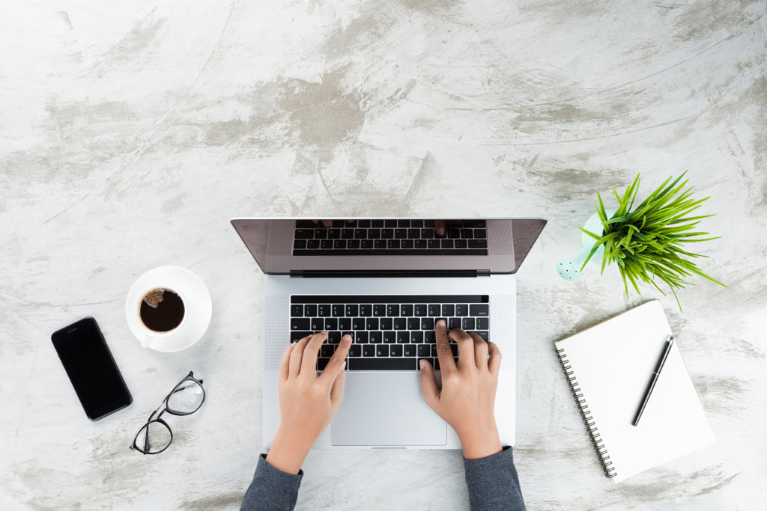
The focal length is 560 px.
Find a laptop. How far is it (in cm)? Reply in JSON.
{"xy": [388, 313], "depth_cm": 77.7}
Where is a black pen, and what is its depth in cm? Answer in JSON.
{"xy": [654, 378], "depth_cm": 79.7}
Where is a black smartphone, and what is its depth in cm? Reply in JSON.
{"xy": [91, 369], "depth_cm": 80.4}
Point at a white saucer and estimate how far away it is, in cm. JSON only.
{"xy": [191, 307], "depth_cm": 78.2}
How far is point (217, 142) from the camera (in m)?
0.805
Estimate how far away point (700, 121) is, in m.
0.805
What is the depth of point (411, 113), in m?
0.804
